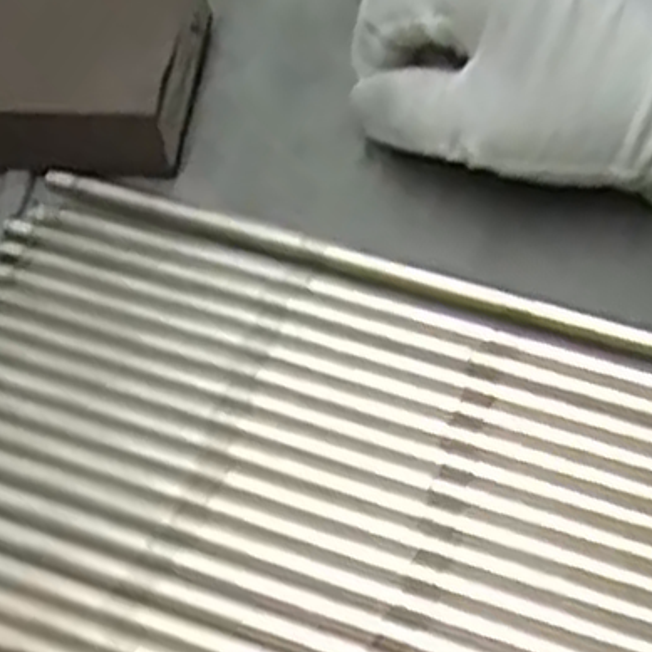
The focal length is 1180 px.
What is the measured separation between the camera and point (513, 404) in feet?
1.003

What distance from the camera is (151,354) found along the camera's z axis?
1.078 ft

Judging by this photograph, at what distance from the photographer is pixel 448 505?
0.289 meters

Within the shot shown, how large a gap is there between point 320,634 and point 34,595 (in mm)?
72

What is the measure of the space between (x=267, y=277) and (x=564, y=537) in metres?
0.115

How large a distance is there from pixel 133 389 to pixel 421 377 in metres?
0.078

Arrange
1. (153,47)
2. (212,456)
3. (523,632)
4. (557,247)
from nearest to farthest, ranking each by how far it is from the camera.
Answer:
1. (523,632)
2. (212,456)
3. (557,247)
4. (153,47)

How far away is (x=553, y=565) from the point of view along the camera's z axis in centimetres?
27.6

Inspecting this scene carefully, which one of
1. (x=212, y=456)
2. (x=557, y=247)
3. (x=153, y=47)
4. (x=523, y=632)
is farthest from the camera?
(x=153, y=47)

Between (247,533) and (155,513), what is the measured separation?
0.025 m

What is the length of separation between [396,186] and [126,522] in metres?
0.130

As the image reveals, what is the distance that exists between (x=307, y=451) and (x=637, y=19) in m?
0.148

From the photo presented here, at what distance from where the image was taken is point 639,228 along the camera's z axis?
33.8cm

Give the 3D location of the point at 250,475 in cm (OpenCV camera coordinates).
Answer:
(-1.9, 3.8, 30.1)

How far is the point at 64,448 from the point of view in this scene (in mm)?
314

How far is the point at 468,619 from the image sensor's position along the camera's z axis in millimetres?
270

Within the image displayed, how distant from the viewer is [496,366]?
313 millimetres

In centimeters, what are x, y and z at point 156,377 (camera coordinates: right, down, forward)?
(-4.6, 1.4, 32.3)

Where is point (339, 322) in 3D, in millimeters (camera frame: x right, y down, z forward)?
(4, -1, 328)

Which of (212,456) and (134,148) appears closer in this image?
(212,456)

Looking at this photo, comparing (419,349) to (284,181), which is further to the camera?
(284,181)

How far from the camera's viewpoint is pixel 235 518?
294 mm

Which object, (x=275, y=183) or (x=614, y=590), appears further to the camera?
(x=275, y=183)
